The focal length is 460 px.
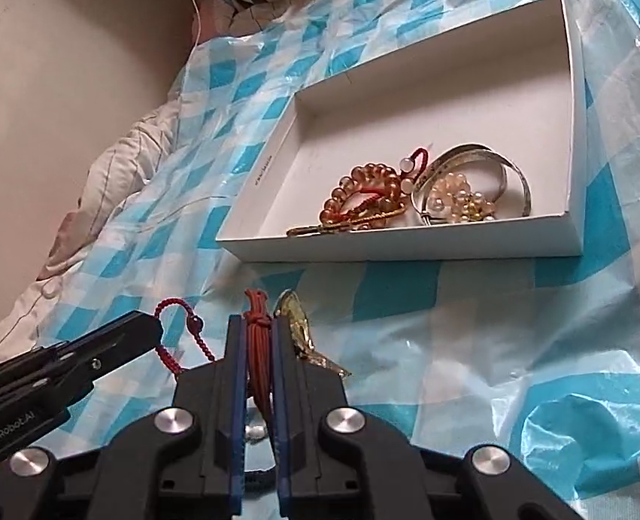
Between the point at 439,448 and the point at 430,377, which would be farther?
the point at 430,377

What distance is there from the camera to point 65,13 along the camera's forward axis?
0.927m

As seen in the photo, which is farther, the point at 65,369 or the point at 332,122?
the point at 332,122

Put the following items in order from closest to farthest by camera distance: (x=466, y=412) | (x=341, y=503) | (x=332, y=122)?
1. (x=341, y=503)
2. (x=466, y=412)
3. (x=332, y=122)

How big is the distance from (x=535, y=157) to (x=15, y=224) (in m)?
0.933

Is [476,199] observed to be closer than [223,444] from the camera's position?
No

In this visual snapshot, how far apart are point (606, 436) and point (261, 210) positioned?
1.140 ft

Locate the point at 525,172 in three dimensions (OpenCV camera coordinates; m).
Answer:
(0.123, -0.049, 0.252)

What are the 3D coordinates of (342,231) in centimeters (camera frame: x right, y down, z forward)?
(1.4, -1.7, 28.5)

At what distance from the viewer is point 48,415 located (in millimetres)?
149

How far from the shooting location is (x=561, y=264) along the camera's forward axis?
0.208m

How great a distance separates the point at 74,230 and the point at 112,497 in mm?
772

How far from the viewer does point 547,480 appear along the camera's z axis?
14.3 centimetres

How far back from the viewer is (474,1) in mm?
409

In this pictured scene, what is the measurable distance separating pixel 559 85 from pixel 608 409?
0.690ft

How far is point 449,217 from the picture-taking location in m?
0.267

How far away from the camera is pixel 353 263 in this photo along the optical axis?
1.033 feet

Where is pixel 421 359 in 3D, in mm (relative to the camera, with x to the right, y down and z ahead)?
(53, 51, 231)

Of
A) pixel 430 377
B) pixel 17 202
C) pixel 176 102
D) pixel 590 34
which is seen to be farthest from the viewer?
pixel 176 102

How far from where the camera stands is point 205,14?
3.366 feet

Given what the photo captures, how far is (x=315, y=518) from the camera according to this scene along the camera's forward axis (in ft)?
0.227

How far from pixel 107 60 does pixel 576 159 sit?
1.143 m

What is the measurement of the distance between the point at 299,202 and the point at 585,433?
1.010 feet
